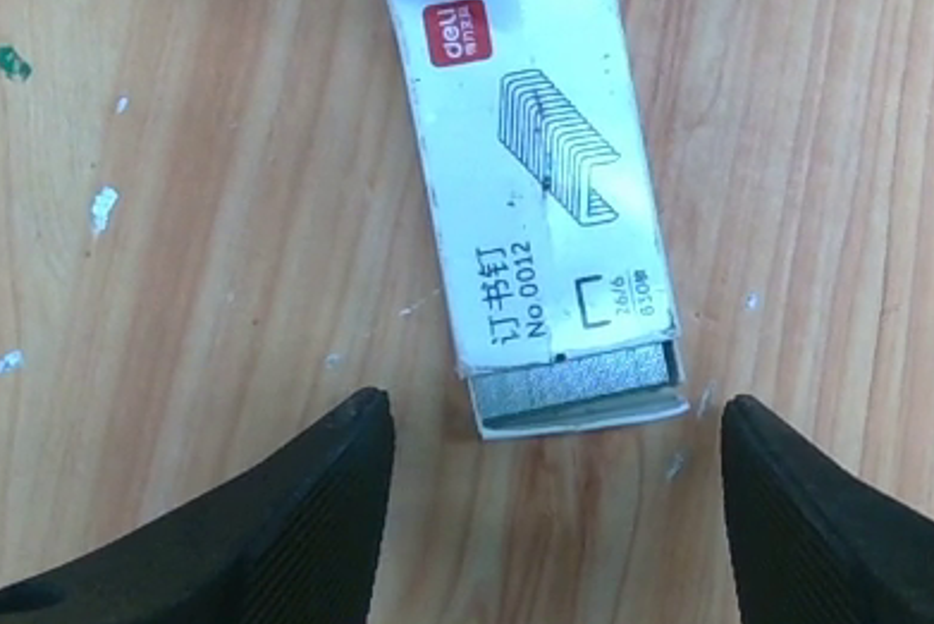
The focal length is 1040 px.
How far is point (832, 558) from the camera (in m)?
0.087
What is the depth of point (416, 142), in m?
0.139
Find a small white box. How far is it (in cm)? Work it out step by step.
Location: (564, 319)
Edges: (433, 218), (647, 178)
Size in pixels = sqrt((647 - 433)^2 + (218 - 178)^2) = 218 px
Actual size ≈ 2.9 cm
Distance = focal length * actual size / size in pixels = 1040 * 2.9 / 218 = 13.8 cm
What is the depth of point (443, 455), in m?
0.154
